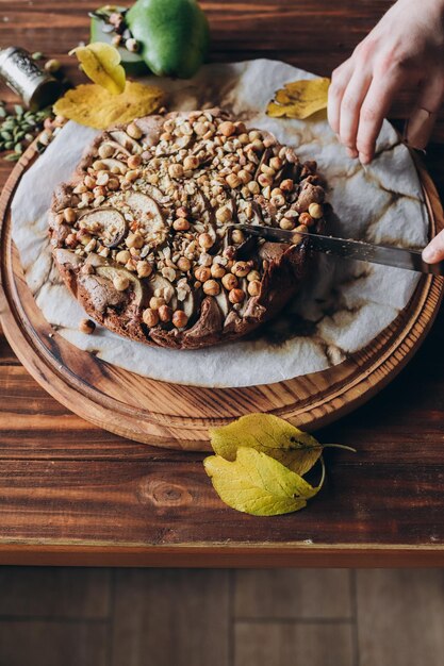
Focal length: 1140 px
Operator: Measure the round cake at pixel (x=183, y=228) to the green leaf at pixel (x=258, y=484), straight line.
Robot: 20.1 centimetres
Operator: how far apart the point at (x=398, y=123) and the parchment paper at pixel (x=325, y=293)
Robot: 18.6 centimetres
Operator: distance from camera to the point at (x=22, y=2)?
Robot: 105.7 centimetres
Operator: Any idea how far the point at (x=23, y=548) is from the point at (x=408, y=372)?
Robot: 32.2 centimetres
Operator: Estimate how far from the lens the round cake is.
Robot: 86.8 centimetres
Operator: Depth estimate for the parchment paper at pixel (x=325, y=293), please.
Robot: 90.0 centimetres
